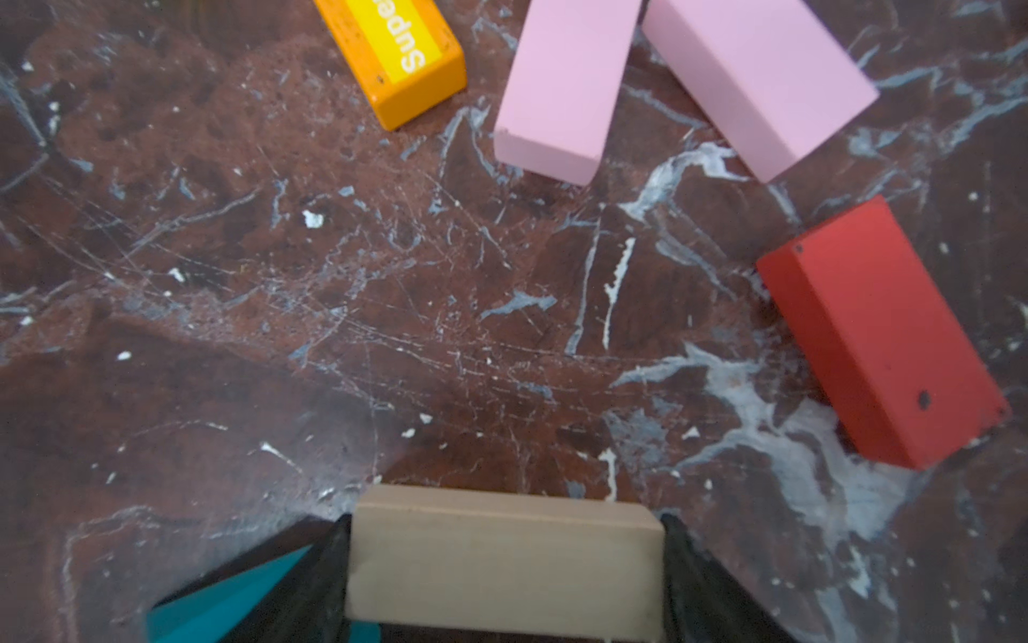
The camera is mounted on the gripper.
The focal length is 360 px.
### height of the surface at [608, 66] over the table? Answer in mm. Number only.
15

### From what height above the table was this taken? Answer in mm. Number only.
106

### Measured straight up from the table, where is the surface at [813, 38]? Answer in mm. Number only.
15

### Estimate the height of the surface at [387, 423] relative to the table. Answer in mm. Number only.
0

